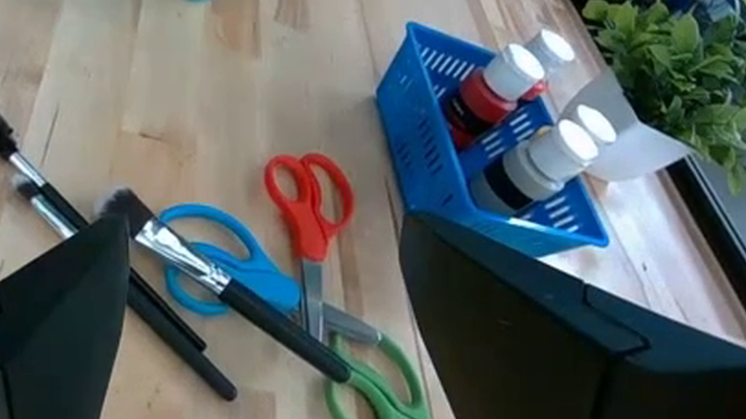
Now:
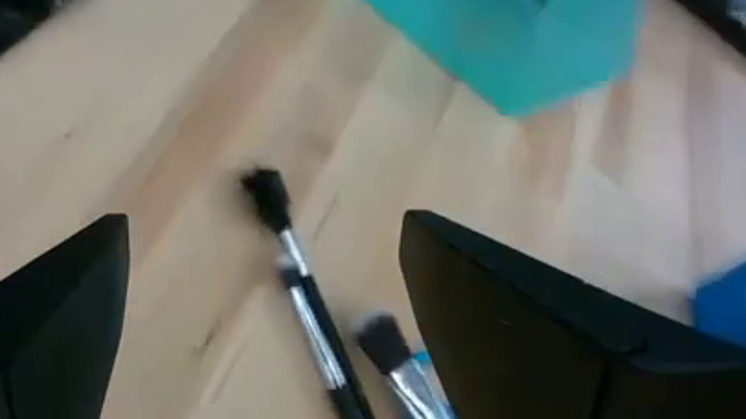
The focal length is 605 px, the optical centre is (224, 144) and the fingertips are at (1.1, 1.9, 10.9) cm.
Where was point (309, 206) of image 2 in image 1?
[32, 124]
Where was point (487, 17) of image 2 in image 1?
out of view
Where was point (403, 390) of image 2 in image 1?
[152, 241]
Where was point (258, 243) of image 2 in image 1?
out of view
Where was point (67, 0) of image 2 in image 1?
out of view
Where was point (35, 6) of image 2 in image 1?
out of view
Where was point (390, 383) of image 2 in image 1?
[140, 239]
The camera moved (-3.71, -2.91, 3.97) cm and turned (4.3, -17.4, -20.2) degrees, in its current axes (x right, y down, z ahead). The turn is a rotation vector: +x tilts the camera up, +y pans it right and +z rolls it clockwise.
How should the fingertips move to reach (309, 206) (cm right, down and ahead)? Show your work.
Same point in image 1: (32, 124)
Lens distortion: small
Without the rotation = (32, 124) rotated by (-4.3, 17.4, 20.2) degrees = (228, 138)
Disparity in x = 228 − 309 = -81 px
Pixels from centre = 228 − 224 = 4 px
Depth = (focal length × move right − pixels from centre × move ahead) / disparity = (605 × (-3.71) − 4 × 3.97) / (-81) = (-2244.55 − 15.88) / (-81) = -2260.43 / (-81) = 27.9 cm
Right of the camera = (x − centre x) × depth / focal length = (309 − 224) × 27.9 / 605 = 3.9 cm
Down from the camera = (y − centre y) × depth / focal length = (206 − 144) × 27.9 / 605 = 2.9 cm
Offset = (right, down, depth) − fingertips = (3.9, 2.9, 27.9) − (1.1, 1.9, 10.9) = (2.8, 1.0, 17.0) cm
Between the fingers? no
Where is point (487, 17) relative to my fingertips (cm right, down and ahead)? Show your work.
Same point in image 1: out of view, so can't triangulate
Depth by eye ≈ 32.3 cm
Right of the camera ≈ 14.2 cm
Down from the camera ≈ -6.8 cm
Offset = (right, down, depth) − fingertips = (14.2, -6.8, 32.3) − (1.1, 1.9, 10.9) = (13.1, -8.7, 21.4) cm
Between the fingers? no
